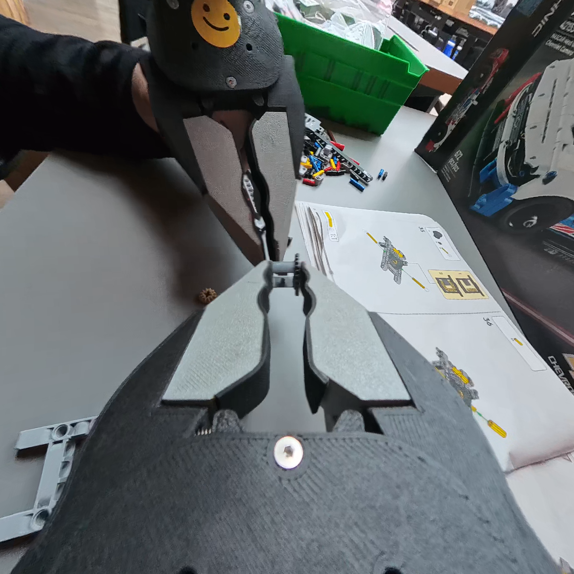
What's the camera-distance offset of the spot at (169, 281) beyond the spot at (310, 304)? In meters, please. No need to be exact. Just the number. 0.08
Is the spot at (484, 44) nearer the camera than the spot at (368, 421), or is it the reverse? spot at (368, 421)
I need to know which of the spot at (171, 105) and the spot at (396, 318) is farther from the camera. spot at (396, 318)
